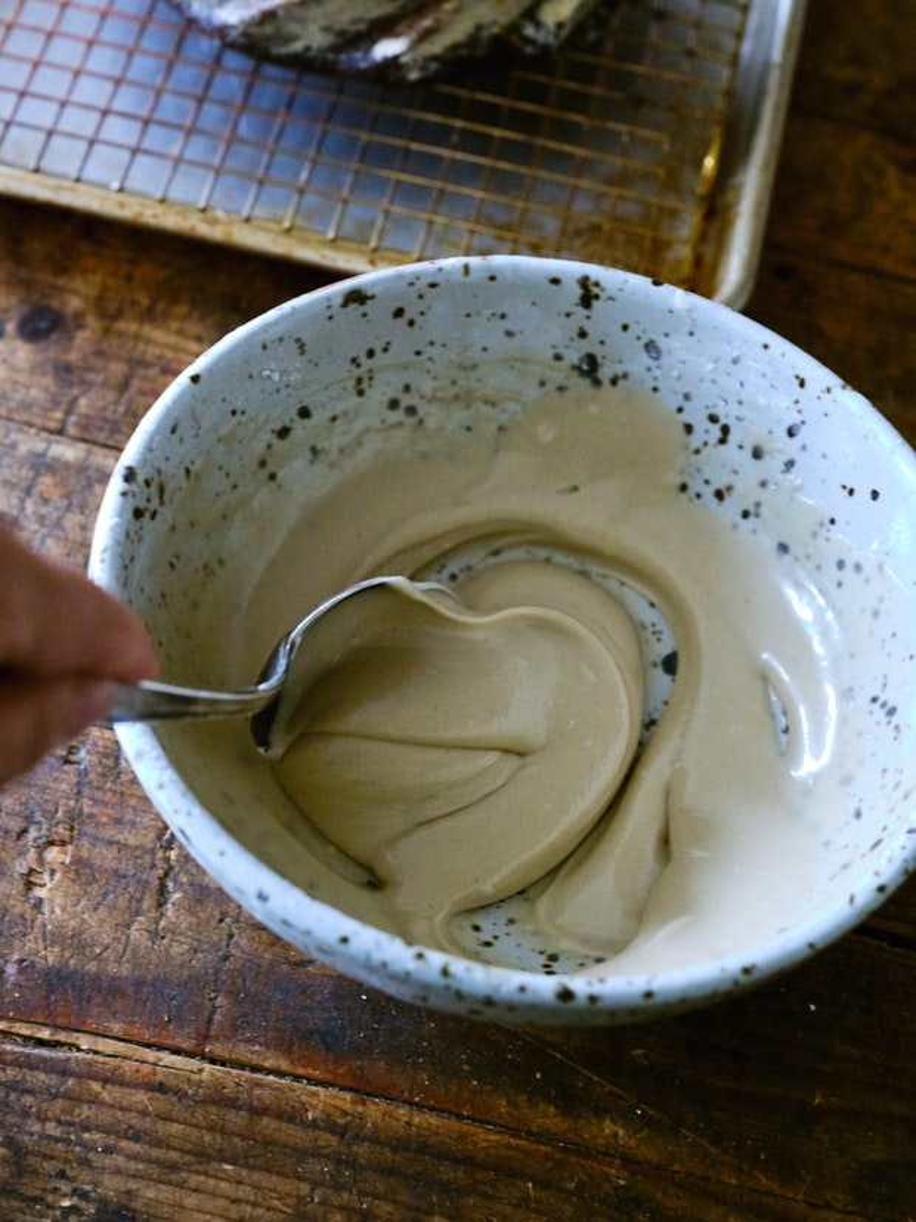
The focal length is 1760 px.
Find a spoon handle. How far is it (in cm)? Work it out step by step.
Pixel: (182, 702)
Opposite edges: (113, 705), (272, 698)
Size in the image = √((272 - 113)² + (705 - 698)²) = 159 px
Actual size ≈ 3.0 cm
Depth = focal length × actual size / size in the image = 1760 × 3.0 / 159 = 33.2 cm
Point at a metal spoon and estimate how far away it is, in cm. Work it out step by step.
Pixel: (278, 668)
Opposite edges: (107, 724), (441, 585)
Size in the image = √((441 - 107)² + (724 - 585)²) = 362 px
Actual size ≈ 8.2 cm
Depth = focal length × actual size / size in the image = 1760 × 8.2 / 362 = 39.9 cm
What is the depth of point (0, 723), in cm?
30.4
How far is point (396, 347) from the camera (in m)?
0.421
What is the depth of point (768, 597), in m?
0.429
